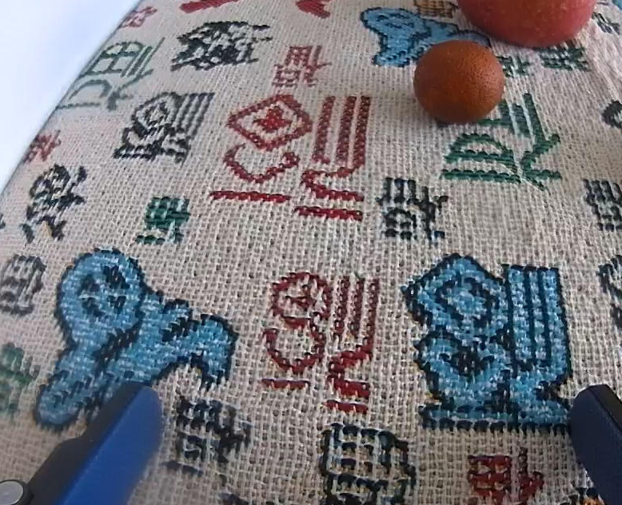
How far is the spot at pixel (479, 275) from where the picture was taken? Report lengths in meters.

0.13 m

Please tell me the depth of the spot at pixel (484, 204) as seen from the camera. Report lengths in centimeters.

15 cm

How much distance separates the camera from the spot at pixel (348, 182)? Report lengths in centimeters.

16 cm

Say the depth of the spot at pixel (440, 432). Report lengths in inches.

4 in

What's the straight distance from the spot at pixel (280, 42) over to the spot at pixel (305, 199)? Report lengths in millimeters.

101 mm

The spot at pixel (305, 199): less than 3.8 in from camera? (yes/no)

no

